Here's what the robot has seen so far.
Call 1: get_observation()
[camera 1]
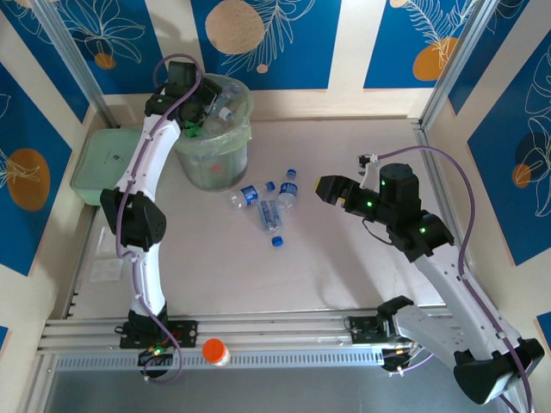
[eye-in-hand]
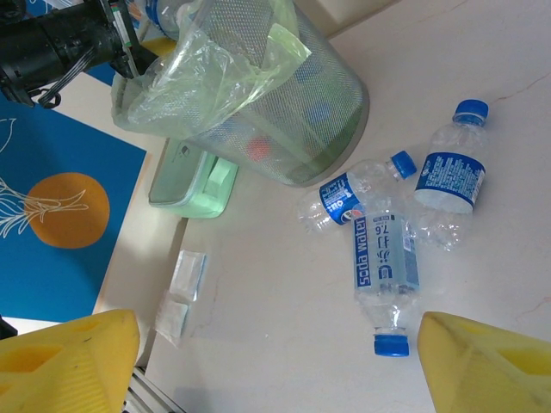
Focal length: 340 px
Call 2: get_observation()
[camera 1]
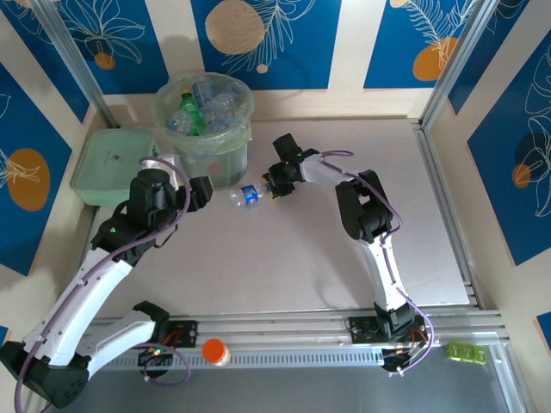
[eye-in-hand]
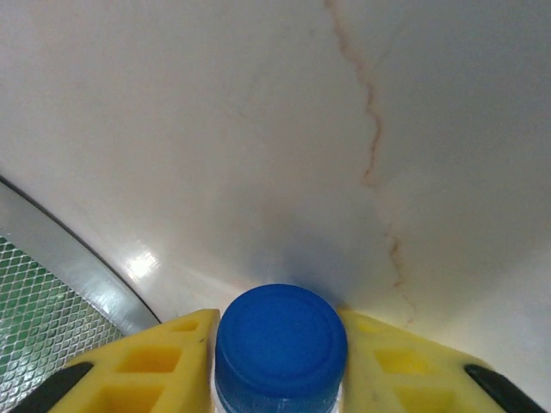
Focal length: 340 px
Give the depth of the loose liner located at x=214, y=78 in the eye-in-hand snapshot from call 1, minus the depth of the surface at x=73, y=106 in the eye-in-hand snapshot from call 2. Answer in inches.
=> 9.7 inches
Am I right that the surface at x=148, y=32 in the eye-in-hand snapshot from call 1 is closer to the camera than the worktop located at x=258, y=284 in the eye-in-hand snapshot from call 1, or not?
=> yes
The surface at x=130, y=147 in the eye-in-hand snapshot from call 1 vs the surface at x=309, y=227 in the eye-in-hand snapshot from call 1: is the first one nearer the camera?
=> no
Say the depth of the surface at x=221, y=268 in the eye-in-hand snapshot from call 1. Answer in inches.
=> 25.4 inches
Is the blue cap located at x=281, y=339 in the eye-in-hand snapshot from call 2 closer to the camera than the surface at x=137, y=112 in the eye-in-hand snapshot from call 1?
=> yes
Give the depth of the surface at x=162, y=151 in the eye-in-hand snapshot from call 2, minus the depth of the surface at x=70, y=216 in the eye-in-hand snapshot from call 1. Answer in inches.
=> -24.8 inches
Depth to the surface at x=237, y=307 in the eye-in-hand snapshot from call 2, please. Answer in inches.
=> 3.1 inches
